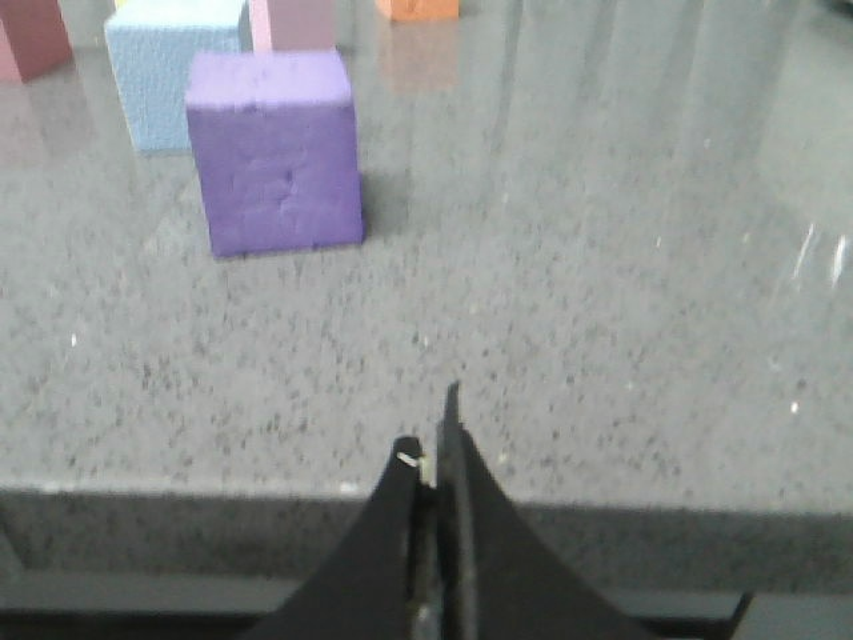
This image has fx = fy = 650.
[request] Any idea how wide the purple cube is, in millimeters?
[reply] Approximately 57mm
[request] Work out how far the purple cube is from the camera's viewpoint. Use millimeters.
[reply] Approximately 231mm
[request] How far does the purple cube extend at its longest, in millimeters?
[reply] Approximately 80mm
